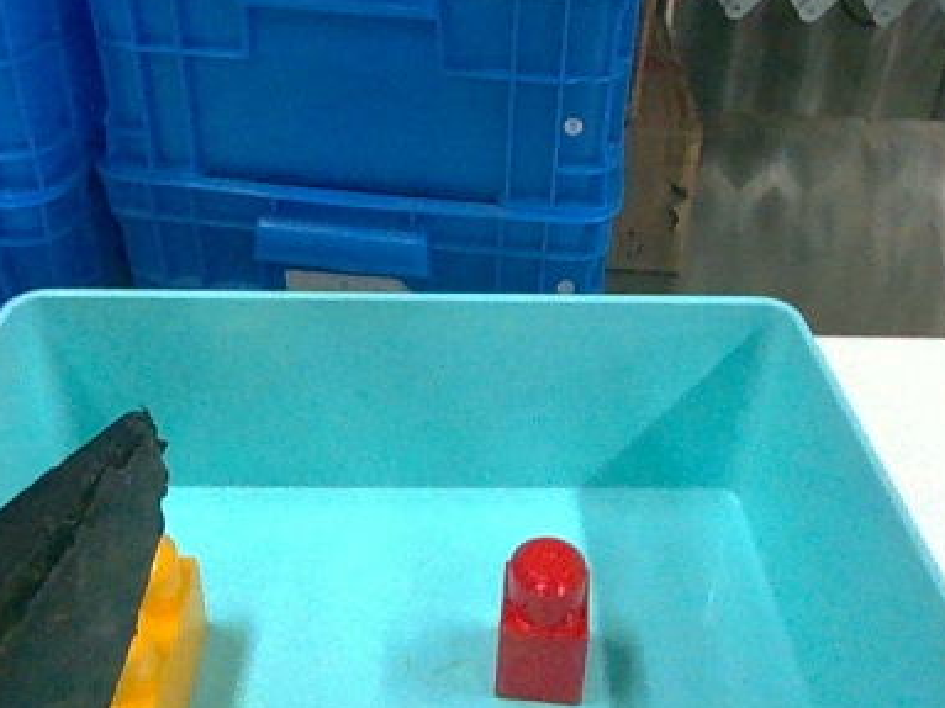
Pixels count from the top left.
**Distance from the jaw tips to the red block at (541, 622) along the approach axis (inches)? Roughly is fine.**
Approx. 6 in

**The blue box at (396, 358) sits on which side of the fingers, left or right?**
Left

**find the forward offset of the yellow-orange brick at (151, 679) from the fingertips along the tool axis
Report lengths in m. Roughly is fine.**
Approx. 0.12 m

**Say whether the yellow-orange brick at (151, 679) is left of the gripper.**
Yes

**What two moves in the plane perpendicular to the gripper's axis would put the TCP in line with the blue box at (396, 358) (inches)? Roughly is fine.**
Left 2 in and down 7 in

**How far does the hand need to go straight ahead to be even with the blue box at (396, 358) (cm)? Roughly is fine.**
Approx. 25 cm

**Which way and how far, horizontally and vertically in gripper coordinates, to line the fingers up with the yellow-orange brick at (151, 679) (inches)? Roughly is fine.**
Left 4 in and down 8 in

